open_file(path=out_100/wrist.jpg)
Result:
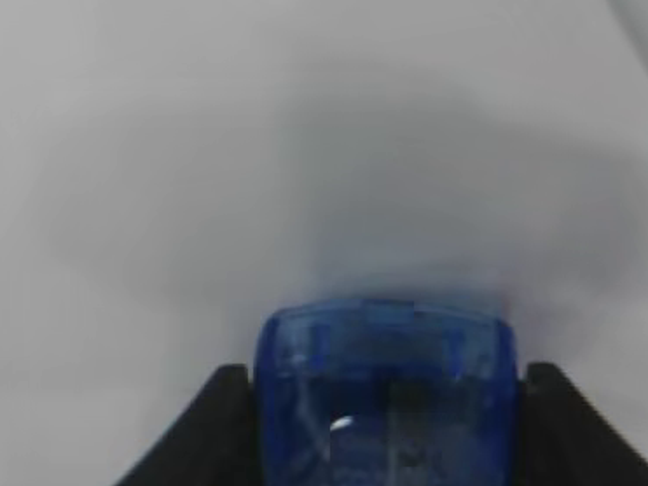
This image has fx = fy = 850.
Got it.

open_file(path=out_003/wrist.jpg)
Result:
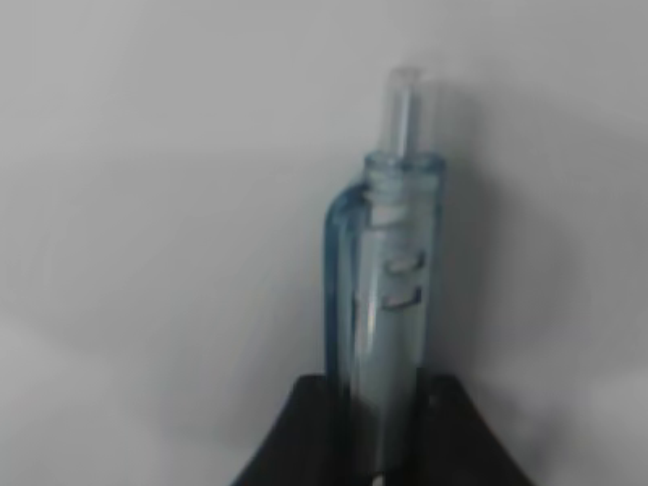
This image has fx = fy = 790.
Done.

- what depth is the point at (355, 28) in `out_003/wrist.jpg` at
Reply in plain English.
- From the lens, the point at (355, 28) in `out_003/wrist.jpg` is about 10.4 centimetres away.
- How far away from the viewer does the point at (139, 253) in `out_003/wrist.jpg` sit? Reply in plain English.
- The distance between the lens and the point at (139, 253) in `out_003/wrist.jpg` is 12.0 centimetres.
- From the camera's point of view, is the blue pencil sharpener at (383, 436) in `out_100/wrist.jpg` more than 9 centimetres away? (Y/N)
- Y
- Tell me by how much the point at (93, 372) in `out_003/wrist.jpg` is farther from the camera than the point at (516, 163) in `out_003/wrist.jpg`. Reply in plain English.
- The depth of the point at (93, 372) in `out_003/wrist.jpg` exceeds that of the point at (516, 163) in `out_003/wrist.jpg` by 2.3 centimetres.
